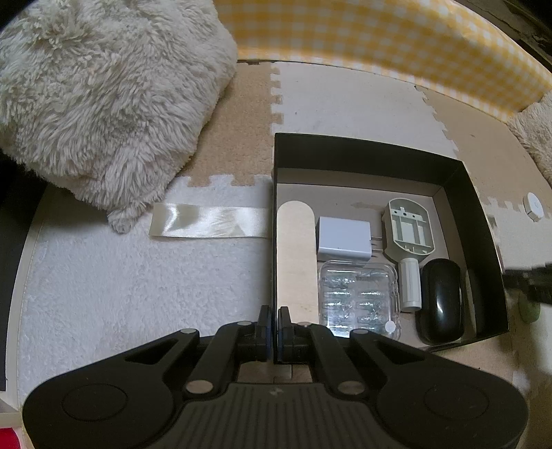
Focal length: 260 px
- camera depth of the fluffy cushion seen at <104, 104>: 14.1 cm
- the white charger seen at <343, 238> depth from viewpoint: 21.0 cm
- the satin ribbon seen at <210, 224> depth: 23.3 cm
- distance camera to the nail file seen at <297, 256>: 21.1 cm
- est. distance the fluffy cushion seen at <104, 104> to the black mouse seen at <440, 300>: 32.0 cm
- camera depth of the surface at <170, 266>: 21.8 cm
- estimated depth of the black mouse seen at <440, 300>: 18.8 cm
